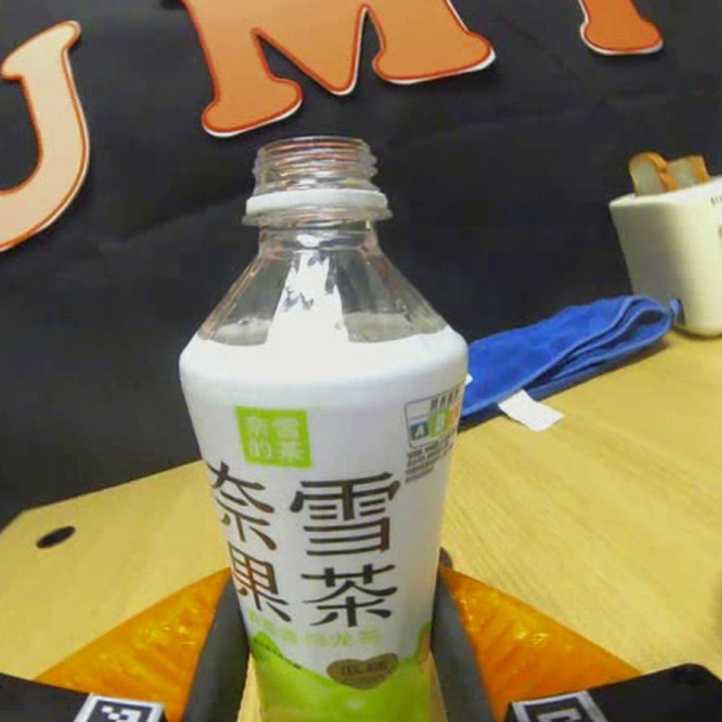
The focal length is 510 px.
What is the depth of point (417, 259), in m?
0.534
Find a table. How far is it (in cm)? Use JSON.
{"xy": [654, 487], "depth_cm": 24.5}
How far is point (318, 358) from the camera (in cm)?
8.2
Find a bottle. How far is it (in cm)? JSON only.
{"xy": [326, 468], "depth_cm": 8.6}
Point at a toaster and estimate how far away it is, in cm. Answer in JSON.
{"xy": [703, 253], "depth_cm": 37.9}
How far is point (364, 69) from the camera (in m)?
0.473
